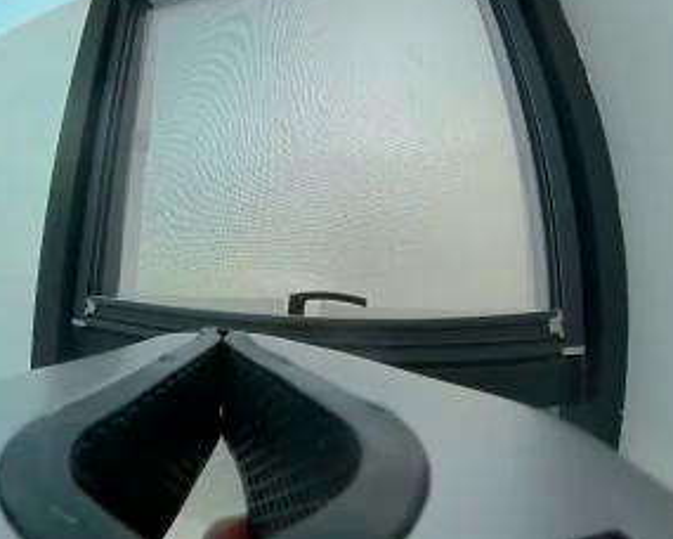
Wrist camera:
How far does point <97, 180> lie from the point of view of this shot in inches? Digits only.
22.9

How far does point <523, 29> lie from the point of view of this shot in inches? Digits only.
19.8

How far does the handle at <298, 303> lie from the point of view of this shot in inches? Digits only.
23.5

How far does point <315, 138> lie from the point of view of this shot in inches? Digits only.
24.5

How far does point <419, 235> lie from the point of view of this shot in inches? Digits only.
23.9

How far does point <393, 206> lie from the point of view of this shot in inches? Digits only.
24.1

